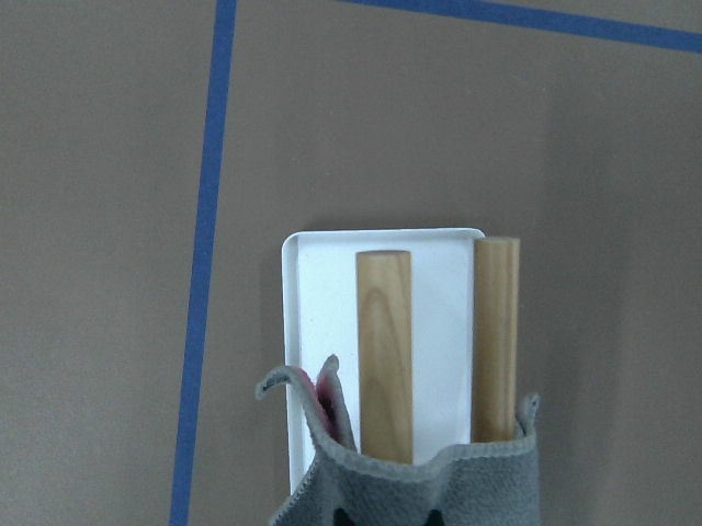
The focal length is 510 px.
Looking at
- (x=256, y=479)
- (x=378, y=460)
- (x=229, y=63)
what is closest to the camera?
(x=378, y=460)

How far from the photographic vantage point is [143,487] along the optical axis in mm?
271

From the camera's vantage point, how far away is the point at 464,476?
11.9cm

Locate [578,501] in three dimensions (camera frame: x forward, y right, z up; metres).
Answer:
(0.284, 0.127, -0.131)

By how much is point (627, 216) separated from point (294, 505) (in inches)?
8.85

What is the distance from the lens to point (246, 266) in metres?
0.26

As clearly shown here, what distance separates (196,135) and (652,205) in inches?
9.40

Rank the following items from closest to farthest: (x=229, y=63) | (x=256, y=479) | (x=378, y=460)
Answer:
(x=378, y=460)
(x=229, y=63)
(x=256, y=479)

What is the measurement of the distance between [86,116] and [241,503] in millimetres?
215

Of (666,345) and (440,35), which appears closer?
(440,35)

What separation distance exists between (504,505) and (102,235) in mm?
224

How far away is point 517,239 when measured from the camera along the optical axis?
261 millimetres

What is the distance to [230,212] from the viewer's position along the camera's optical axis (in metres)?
0.26

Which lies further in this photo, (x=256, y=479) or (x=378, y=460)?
(x=256, y=479)

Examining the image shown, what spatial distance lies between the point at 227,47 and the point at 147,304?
135mm

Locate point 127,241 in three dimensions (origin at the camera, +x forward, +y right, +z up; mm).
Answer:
(258, -113, 12)

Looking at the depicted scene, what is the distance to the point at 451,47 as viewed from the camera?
256 millimetres

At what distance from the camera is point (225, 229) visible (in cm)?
26.0

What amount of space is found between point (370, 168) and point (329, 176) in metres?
0.02

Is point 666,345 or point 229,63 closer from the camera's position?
point 229,63

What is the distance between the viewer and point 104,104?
0.823 ft

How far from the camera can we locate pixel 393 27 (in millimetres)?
254

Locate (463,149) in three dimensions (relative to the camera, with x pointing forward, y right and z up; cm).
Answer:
(26.2, 5.7, 6.0)
